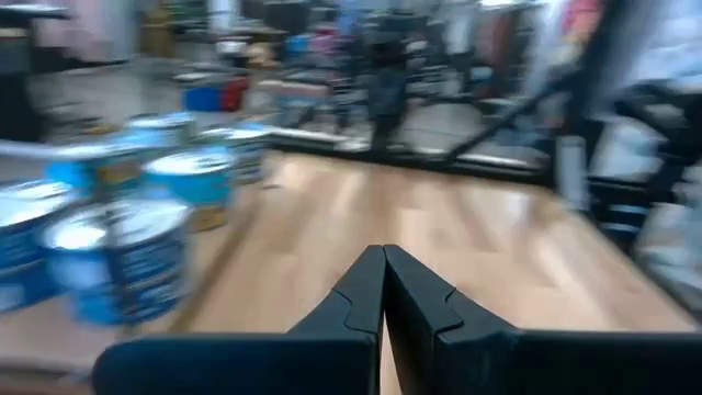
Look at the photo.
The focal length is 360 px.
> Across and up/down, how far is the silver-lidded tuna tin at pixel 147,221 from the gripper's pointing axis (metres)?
The gripper should go 0.154 m to the left and 0.042 m down.
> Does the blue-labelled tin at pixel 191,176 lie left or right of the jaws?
Left!
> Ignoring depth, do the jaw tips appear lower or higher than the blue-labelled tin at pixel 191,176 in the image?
The jaw tips are lower in the image.
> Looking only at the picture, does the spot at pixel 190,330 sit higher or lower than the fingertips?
The spot at pixel 190,330 is lower in the picture.
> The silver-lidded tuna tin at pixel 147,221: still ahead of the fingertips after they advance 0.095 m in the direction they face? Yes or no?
yes
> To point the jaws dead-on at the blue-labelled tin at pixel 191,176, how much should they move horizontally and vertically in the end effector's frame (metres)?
In the gripper's frame, pointing the fingers straight at the blue-labelled tin at pixel 191,176 calls for a shift of 0.162 m to the left and 0.035 m down.
